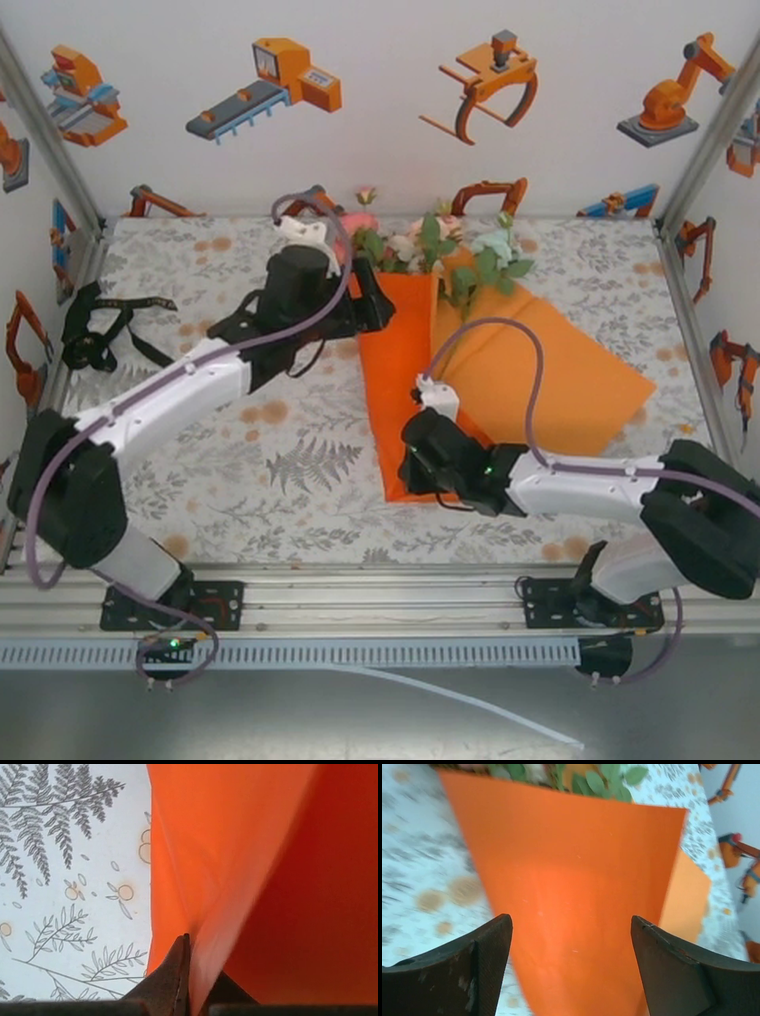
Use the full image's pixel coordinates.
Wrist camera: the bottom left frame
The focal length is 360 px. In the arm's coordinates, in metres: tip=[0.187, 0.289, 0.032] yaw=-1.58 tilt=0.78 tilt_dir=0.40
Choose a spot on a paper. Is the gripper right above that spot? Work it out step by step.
Paper: at (339, 867)
Where the gripper would land: (211, 933)
Offset right in the image: about 0.056 m
Offset up in the image: about 0.033 m
Image right, in the arm's axes = (cos(yaw), sin(yaw)) = (cos(-1.58), sin(-1.58)) = (-0.009, -1.000)
Image up, in the arm's axes = (-sin(yaw), cos(yaw)) = (1.000, -0.009)
Move = offset right * image right + offset up * image up = 0.056 * (-0.009, -1.000) + 0.033 * (1.000, -0.009) = (0.032, -0.056) m
New position = tip + move = (0.187, 0.289) + (0.032, -0.056) = (0.219, 0.233) m
Distance to move = sqrt(0.032^2 + (-0.056)^2) = 0.064 m
Lined up (within 0.02 m)? 0.064 >= 0.02, so no
